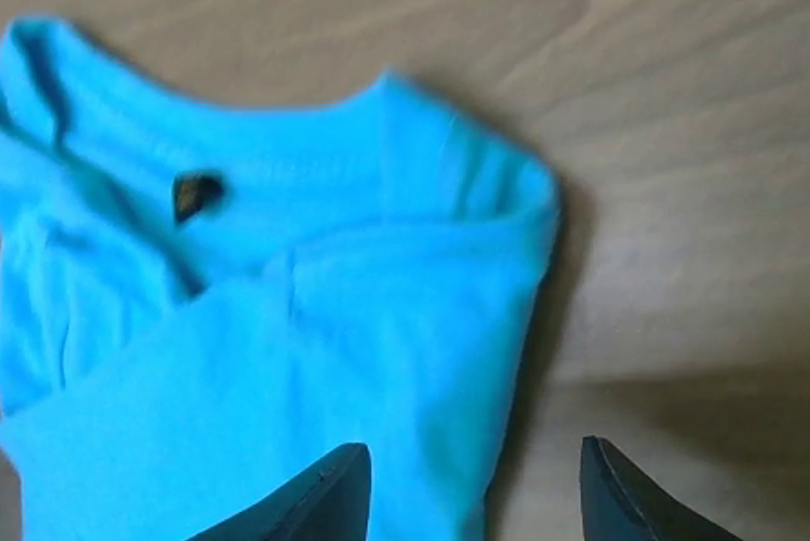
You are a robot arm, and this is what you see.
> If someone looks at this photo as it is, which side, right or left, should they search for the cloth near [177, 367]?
left
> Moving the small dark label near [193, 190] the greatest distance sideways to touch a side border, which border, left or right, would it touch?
right
